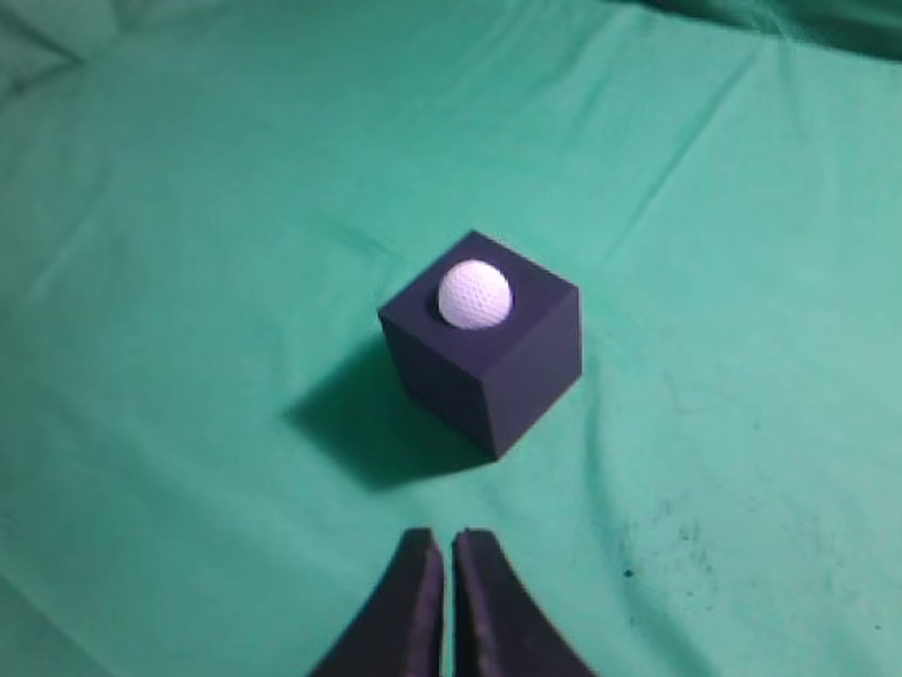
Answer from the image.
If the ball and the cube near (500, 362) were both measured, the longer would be the cube.
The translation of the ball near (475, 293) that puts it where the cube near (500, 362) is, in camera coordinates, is 0.013 m to the right, 0.036 m down and 0.012 m back.
